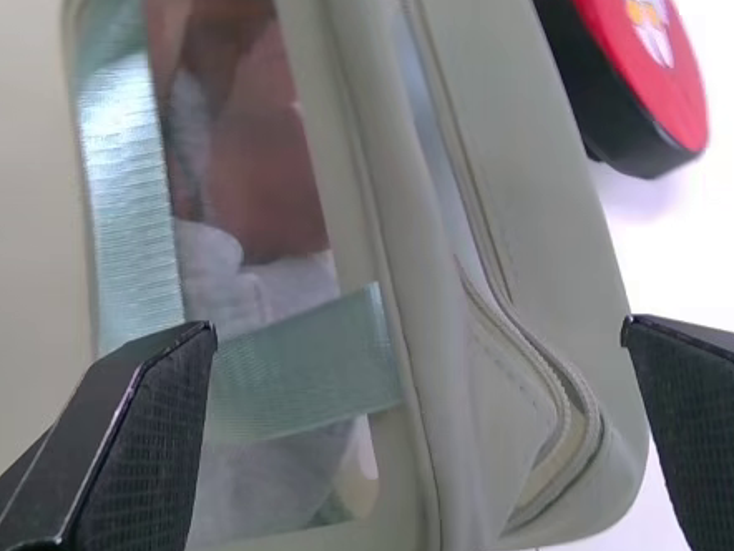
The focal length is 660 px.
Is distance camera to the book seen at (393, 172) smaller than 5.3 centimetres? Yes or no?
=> I can't spot any book.
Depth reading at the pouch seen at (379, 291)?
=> 11.4 centimetres
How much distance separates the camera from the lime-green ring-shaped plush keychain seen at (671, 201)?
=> I don't see any lime-green ring-shaped plush keychain in this image.
